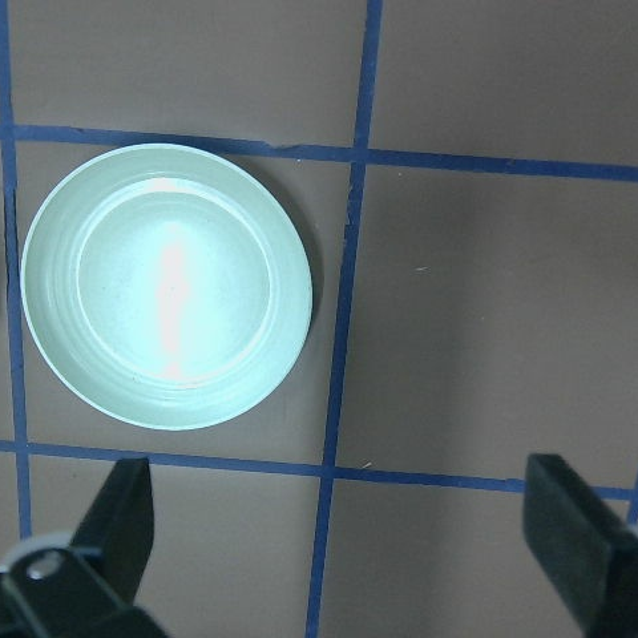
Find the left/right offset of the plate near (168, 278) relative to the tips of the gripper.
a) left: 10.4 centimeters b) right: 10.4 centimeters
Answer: a) left: 10.4 centimeters
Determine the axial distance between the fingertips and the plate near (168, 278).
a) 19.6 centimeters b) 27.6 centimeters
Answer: b) 27.6 centimeters
